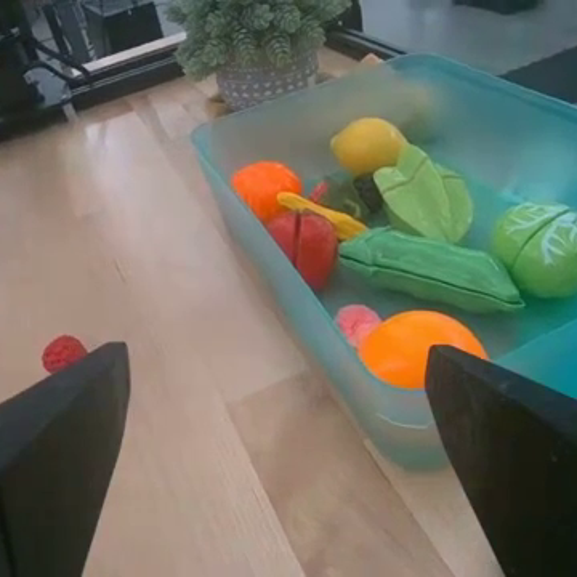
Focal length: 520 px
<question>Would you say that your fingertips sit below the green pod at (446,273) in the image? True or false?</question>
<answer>True.</answer>
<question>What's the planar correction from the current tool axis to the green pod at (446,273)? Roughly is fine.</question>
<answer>The sideways and vertical offset from the gripper's axis to the green pod at (446,273) is 97 mm to the right and 32 mm down.</answer>
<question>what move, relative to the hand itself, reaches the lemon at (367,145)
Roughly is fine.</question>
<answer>The fingertips need to go 80 mm to the right, 20 mm up and 273 mm forward.</answer>
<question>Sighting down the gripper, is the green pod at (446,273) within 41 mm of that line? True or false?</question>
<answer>false</answer>
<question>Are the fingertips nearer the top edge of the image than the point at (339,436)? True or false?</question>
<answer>True.</answer>
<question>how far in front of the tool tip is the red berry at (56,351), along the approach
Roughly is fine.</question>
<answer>159 mm or so.</answer>
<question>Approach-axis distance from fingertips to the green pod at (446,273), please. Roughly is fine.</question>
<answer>154 mm or so.</answer>
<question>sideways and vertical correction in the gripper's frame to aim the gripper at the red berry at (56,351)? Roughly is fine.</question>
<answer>The in-plane displacement from the gripper axis to the red berry at (56,351) amounts to 109 mm to the left and 80 mm down.</answer>
